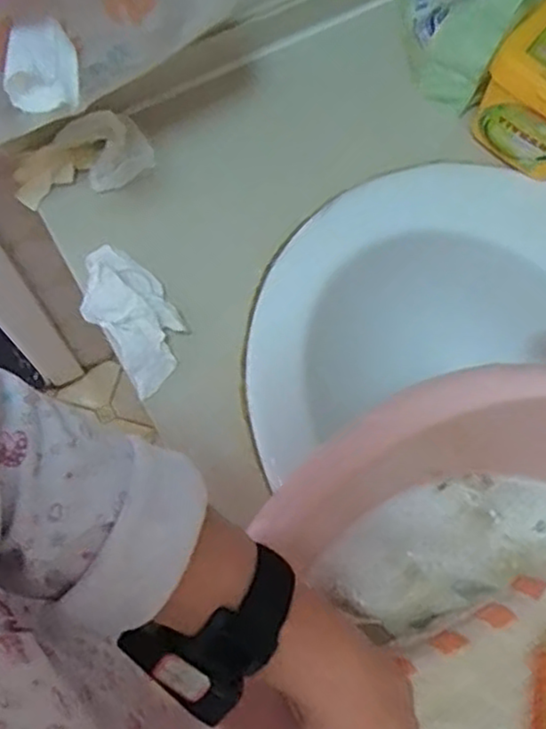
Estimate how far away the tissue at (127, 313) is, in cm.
63.0
